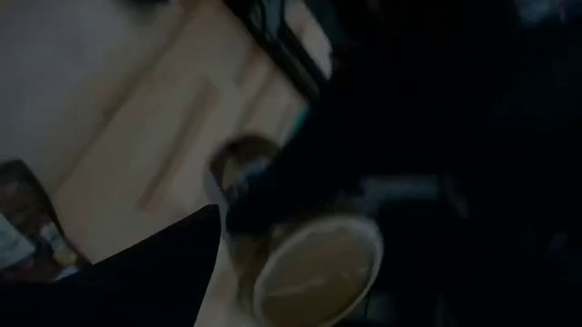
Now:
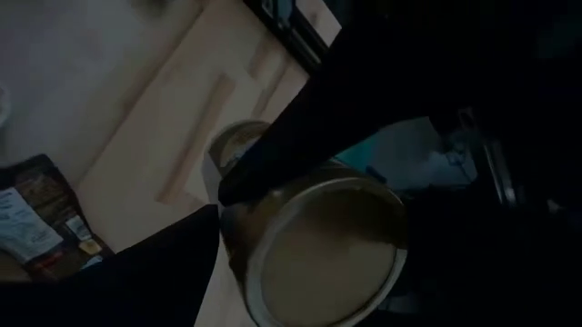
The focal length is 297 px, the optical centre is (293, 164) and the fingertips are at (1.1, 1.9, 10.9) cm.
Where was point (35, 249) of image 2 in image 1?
[5, 259]
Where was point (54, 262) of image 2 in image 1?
[24, 273]
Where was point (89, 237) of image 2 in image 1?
[64, 246]
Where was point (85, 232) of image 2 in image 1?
[59, 240]
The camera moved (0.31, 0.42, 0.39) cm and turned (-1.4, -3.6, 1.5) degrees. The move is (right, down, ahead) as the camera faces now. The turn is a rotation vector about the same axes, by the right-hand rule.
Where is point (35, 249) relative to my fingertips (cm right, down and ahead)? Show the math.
Match in image 1: (5, 259)
Lens distortion: small
Without the rotation = (5, 259) rotated by (1.4, 3.6, -1.5) degrees = (43, 253)
Parallax in x = 43 − 35 = 8 px, too small to triangulate
Depth by eye ≈ 24.2 cm
Right of the camera ≈ -21.3 cm
Down from the camera ≈ 7.0 cm
Offset = (right, down, depth) − fingertips = (-21.3, 7.0, 24.2) − (1.1, 1.9, 10.9) = (-22.4, 5.1, 13.3) cm
If I closed now, would that point be between the fingertips? no
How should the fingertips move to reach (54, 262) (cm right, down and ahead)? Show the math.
Match in image 1: (24, 273)
Lens distortion: small
Without the rotation = (24, 273) rotated by (1.4, 3.6, -1.5) degrees = (61, 266)
Parallax in x = 61 − 54 = 7 px, too small to triangulate
Depth by eye ≈ 24.3 cm
Right of the camera ≈ -19.9 cm
Down from the camera ≈ 8.1 cm
Offset = (right, down, depth) − fingertips = (-19.9, 8.1, 24.3) − (1.1, 1.9, 10.9) = (-21.0, 6.2, 13.4) cm
If I closed now, would that point be between the fingertips? no
